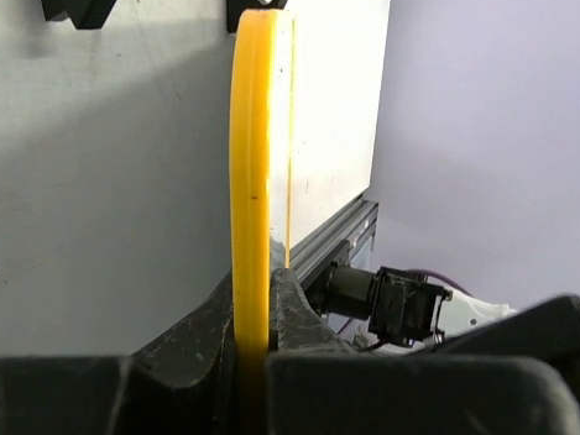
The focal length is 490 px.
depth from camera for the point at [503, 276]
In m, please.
0.825 m.

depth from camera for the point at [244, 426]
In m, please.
0.089 m.

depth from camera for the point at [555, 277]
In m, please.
0.796 m.

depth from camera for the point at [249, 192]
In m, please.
0.080 m.

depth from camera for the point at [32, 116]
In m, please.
0.186 m.

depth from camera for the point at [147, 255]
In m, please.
0.270 m.

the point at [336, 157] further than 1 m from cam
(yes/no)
no

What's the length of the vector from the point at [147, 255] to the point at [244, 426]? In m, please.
Somewhere around 0.195 m.

